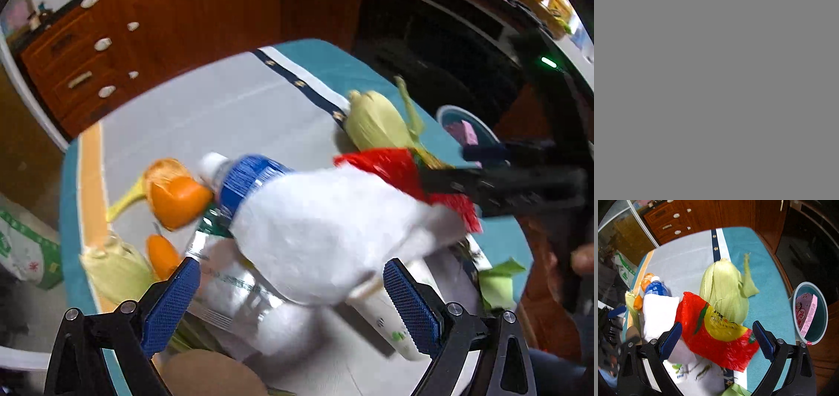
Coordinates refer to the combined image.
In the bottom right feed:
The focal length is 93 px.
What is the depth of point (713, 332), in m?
0.12
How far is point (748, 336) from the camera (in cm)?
12.6
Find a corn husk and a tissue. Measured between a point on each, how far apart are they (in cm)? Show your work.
Corn husk: pixel (726, 293), depth: about 16.2 cm
Tissue: pixel (658, 314), depth: about 13.1 cm
Difference across the image: about 12.0 cm
Depth difference = 16.2 - 13.1 = 3.1 cm
Straight-line distance = sqrt(difference across the image^2 + depth difference^2) = sqrt(12.0^2 + 3.1^2) = 12.4 cm
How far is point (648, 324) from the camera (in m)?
0.12
